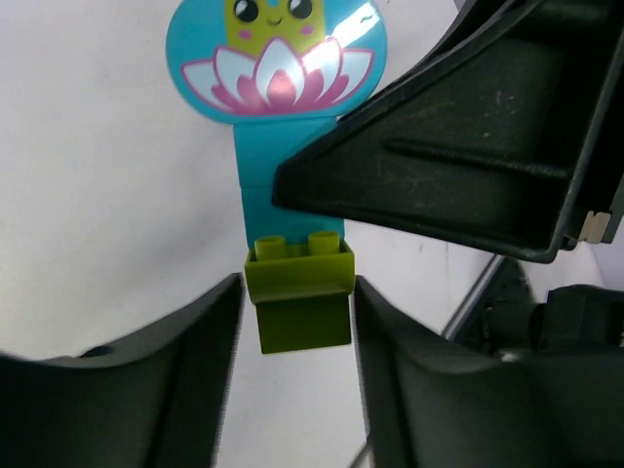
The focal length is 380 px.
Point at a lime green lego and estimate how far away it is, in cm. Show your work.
Position in the image: (302, 283)
Opposite edges: (251, 297), (354, 285)
Size in pixels = √((354 - 251)² + (297 - 285)²) = 104 px
Real size ≈ 3.2 cm
Depth = focal length · real size / size in pixels = 380 · 3.2 / 104 = 11.7 cm
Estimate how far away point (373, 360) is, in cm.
9.6
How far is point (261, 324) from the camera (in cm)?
12.2
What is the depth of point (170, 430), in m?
0.07
